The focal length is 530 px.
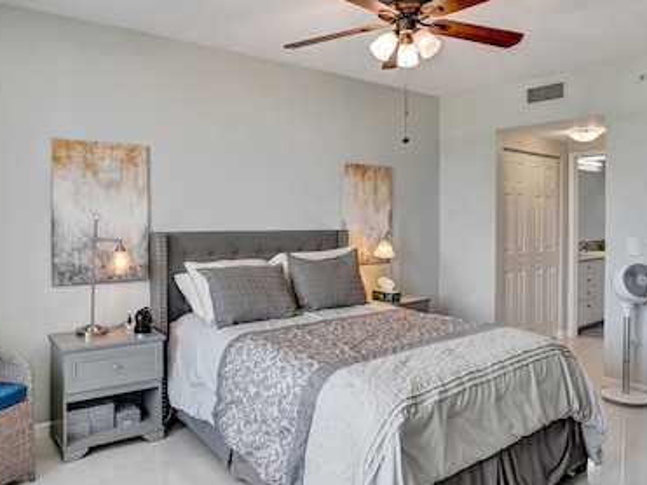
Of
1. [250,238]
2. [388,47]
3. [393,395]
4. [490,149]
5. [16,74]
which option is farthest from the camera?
[490,149]

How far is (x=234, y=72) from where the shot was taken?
4.07 meters

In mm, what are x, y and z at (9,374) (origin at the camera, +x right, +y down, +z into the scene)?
(-1698, 708, 2864)

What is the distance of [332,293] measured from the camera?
12.7 feet

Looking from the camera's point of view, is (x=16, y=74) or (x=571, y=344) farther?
(x=571, y=344)

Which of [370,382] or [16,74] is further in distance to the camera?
[16,74]

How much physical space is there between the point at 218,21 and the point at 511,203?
3.51 meters

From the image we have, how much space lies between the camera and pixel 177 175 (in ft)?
12.6

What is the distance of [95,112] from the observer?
3.46 meters

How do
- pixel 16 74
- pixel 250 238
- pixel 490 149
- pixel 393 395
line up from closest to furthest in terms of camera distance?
pixel 393 395 < pixel 16 74 < pixel 250 238 < pixel 490 149

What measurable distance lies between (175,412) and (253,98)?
239 cm

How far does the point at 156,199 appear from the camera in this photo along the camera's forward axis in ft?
12.3

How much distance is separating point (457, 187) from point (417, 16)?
10.4ft

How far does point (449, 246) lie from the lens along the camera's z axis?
561 cm

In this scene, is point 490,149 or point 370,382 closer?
point 370,382

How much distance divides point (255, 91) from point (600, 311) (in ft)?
17.2

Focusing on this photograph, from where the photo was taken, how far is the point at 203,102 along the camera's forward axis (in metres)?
3.92

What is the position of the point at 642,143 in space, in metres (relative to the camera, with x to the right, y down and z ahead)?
(2.50, -0.78, 4.22)

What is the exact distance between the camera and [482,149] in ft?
17.3

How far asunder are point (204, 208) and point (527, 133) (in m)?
3.33

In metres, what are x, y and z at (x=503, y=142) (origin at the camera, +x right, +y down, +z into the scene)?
(1.77, -1.00, 5.29)

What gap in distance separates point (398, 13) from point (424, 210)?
10.3ft

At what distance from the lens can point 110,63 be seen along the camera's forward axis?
3.50m
